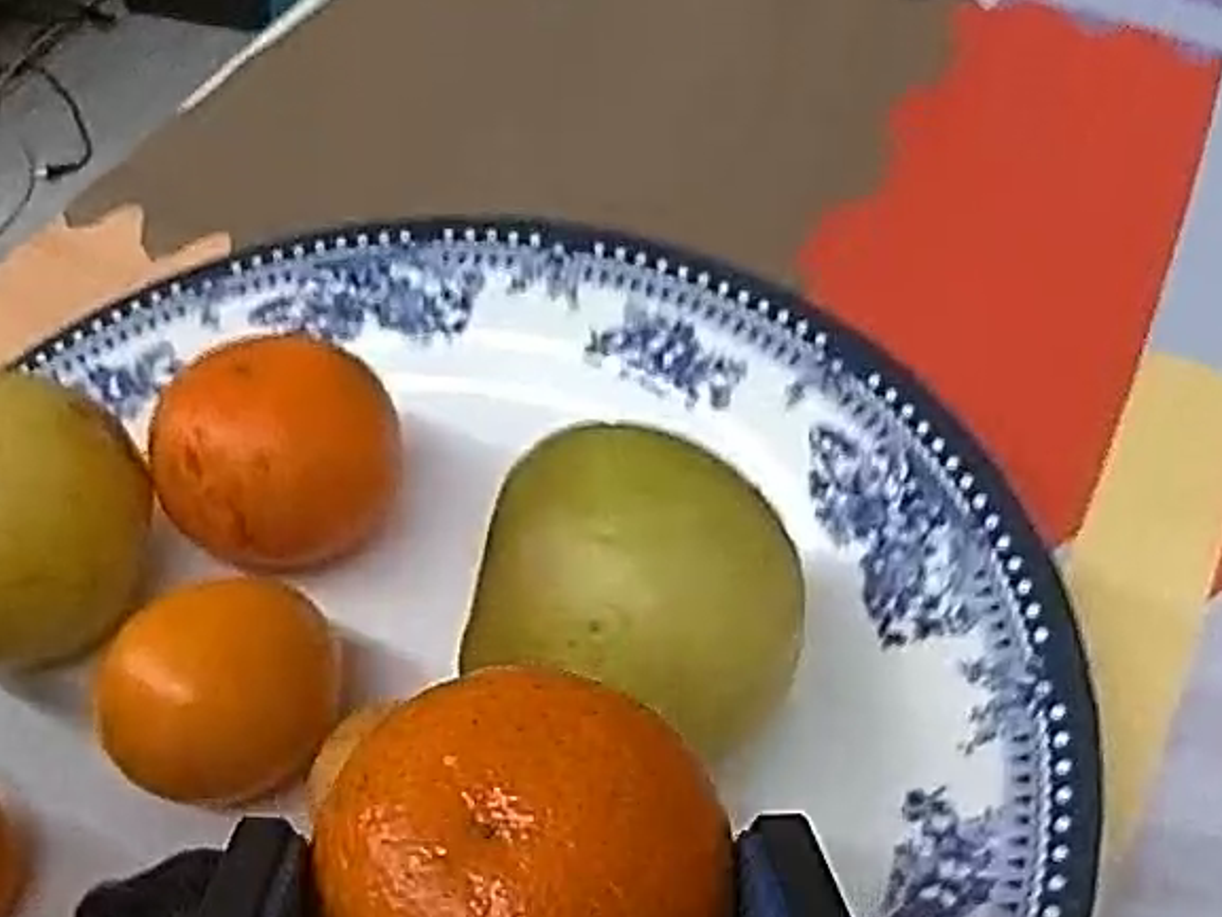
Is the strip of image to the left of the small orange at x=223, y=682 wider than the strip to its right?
No
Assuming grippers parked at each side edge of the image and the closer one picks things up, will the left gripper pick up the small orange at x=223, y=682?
Yes
